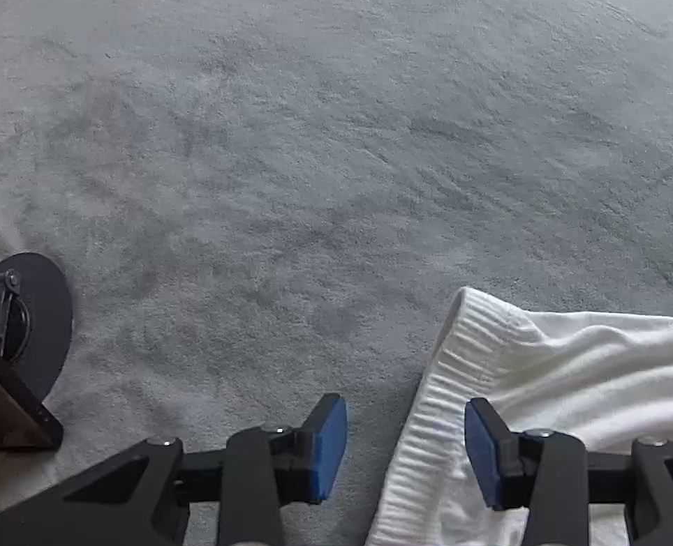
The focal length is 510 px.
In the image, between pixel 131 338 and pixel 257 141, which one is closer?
pixel 131 338

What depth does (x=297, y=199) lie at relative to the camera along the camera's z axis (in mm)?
234

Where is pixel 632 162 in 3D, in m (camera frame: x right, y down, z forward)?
(0.145, -0.056, 0.224)

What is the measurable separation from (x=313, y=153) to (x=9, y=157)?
211 millimetres

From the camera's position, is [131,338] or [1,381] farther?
[131,338]

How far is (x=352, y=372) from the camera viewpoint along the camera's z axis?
0.194 metres

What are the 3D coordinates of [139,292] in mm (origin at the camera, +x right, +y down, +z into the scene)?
(-89, 8, 223)

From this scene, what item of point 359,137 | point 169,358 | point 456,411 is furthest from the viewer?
point 359,137

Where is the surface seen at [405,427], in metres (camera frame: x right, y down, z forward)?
(0.020, 0.047, 0.153)

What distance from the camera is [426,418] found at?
0.497 feet

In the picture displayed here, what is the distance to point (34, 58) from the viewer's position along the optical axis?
1.121ft

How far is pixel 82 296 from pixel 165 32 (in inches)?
7.78

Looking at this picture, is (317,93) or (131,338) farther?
(317,93)

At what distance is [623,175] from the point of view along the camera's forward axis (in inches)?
8.69

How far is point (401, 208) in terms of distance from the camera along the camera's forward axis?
226 mm

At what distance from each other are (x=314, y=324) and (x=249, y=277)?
36 mm

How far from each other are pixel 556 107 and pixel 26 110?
34.2 centimetres

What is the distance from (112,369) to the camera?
0.684ft

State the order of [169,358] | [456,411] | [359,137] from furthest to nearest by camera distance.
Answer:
1. [359,137]
2. [169,358]
3. [456,411]

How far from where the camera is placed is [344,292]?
0.211 m

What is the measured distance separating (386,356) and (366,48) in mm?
182

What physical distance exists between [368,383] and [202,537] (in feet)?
0.275

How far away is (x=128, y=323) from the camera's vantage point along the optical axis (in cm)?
21.7
